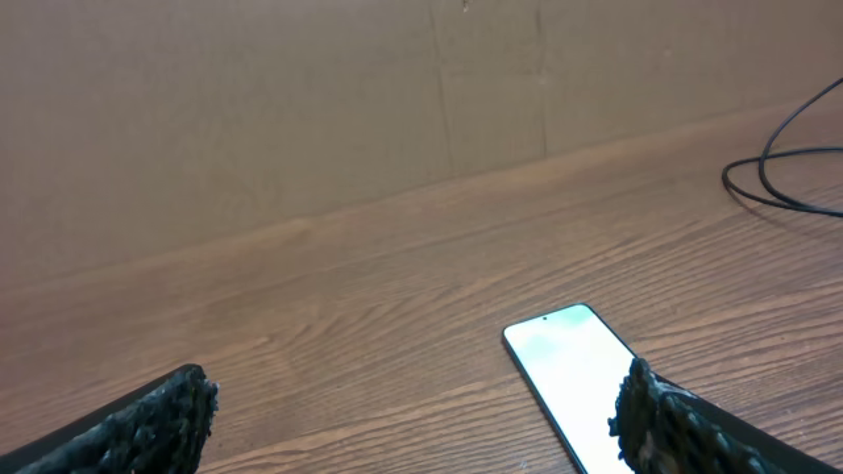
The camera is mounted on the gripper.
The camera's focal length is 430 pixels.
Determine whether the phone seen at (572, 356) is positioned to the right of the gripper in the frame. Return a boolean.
True
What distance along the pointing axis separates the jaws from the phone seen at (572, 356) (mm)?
Roughly 164 millimetres
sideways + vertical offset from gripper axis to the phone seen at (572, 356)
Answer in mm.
106 millimetres to the right, 135 millimetres down
